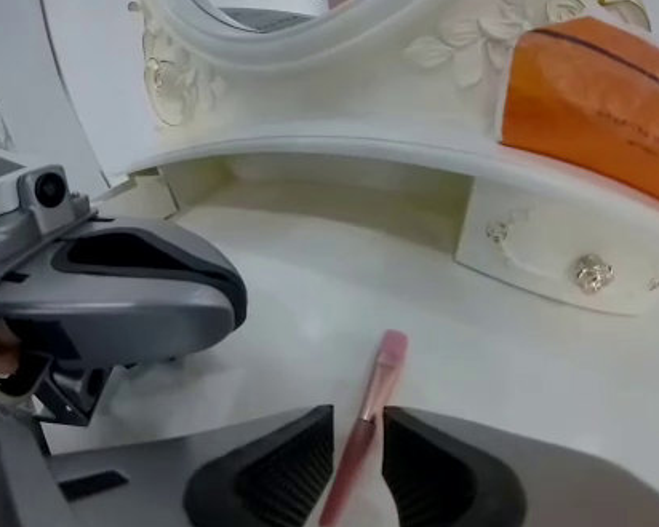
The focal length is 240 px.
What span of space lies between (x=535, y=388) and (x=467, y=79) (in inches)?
9.71

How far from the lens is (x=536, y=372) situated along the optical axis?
10.2 centimetres

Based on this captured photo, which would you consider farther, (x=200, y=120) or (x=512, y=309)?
(x=200, y=120)

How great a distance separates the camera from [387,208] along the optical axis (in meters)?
0.247

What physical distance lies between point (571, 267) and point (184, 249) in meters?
0.214

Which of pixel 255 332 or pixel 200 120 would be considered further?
pixel 200 120

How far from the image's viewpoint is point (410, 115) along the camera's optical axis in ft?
0.713

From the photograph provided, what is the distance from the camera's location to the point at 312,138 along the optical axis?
164 millimetres

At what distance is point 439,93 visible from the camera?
0.621ft

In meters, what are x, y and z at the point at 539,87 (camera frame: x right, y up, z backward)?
(0.102, 0.093, -0.082)

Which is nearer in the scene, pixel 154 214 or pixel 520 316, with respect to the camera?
pixel 520 316

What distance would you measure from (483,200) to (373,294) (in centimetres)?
9.8

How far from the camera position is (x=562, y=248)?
0.108 m

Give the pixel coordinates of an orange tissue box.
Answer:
[621,126]

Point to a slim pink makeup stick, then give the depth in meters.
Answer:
[373,398], 0.121 meters

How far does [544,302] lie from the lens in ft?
0.422

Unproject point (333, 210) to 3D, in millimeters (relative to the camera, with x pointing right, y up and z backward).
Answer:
(4, 59, -263)

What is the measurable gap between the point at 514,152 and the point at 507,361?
4.76 inches

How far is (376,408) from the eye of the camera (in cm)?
11.8

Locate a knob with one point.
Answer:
[589,273]
